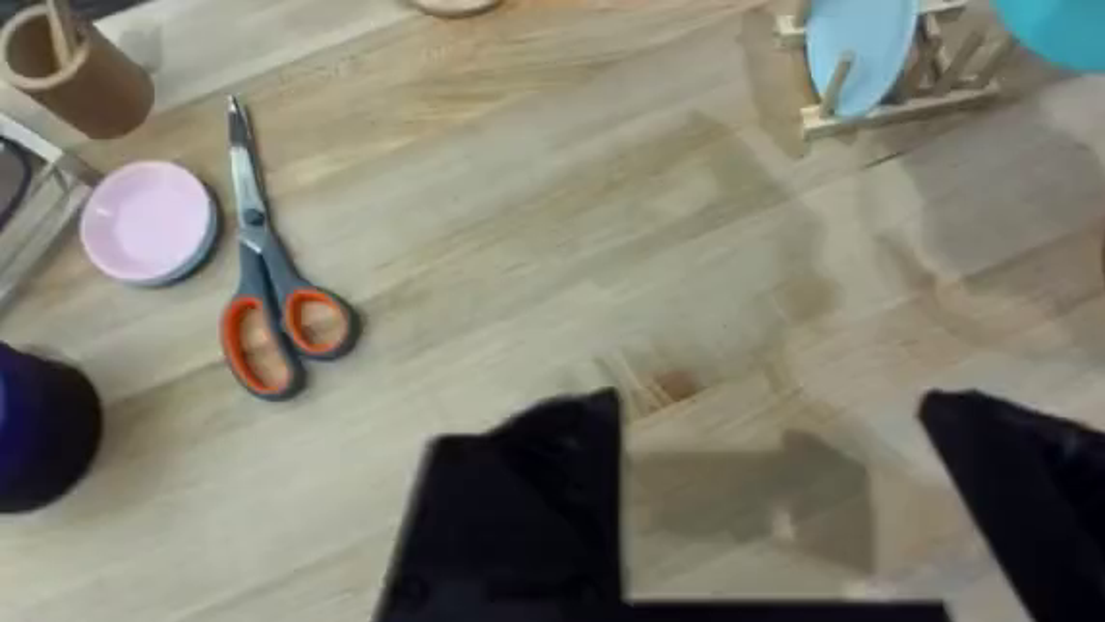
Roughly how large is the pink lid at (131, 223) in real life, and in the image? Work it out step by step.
Actual size ≈ 8.4 cm
Edge pixels: (82, 223), (213, 223)
Size in the image = 213 − 82 = 131 px
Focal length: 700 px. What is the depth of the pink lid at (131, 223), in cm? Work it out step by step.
Depth = focal length × actual size ÷ size in the image = 700 × 8.4 ÷ 131 = 44.9 cm
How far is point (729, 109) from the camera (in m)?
0.47
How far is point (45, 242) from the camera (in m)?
0.45
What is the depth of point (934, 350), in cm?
42.7
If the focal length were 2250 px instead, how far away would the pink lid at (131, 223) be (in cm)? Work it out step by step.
Depth = focal length × actual size ÷ size in the image = 2250 × 8.4 ÷ 131 = 144.3 cm
